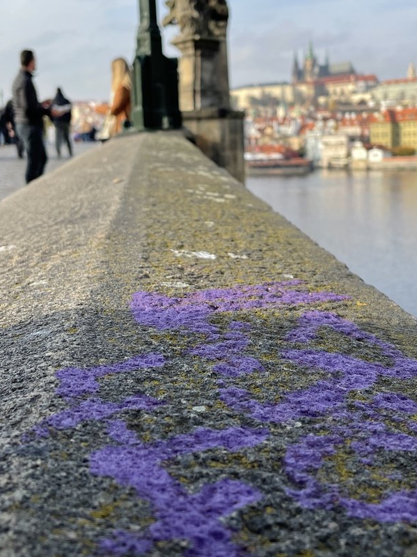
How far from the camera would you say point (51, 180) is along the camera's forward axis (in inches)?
241

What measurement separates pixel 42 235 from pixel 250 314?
1510 mm

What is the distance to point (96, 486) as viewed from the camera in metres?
1.04

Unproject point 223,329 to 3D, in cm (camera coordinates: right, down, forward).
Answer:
(3, 11, 176)

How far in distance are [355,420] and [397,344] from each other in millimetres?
498

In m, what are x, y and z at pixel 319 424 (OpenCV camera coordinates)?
(0.17, 0.22, 1.25)

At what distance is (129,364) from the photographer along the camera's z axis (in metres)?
1.50

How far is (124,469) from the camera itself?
3.56 ft

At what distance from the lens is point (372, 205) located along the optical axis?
69.8 feet

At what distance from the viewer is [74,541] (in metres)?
0.92

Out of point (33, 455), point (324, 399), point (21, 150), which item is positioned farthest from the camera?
point (21, 150)

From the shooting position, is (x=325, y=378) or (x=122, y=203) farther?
(x=122, y=203)

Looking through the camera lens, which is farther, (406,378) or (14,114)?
(14,114)

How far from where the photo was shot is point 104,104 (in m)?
15.0

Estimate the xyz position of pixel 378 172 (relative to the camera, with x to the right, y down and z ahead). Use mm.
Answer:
(9394, -5845, 44833)

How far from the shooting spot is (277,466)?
110 centimetres

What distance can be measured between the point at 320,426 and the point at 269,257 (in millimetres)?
1427

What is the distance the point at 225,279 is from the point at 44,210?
1.95 m

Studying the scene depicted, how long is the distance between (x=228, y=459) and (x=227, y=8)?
38.4ft

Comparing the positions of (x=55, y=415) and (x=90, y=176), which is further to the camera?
(x=90, y=176)

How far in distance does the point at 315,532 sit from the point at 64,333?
0.87 metres

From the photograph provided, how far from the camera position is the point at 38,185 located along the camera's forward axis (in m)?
5.99

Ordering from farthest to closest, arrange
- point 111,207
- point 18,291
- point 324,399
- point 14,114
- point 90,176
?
point 14,114 → point 90,176 → point 111,207 → point 18,291 → point 324,399
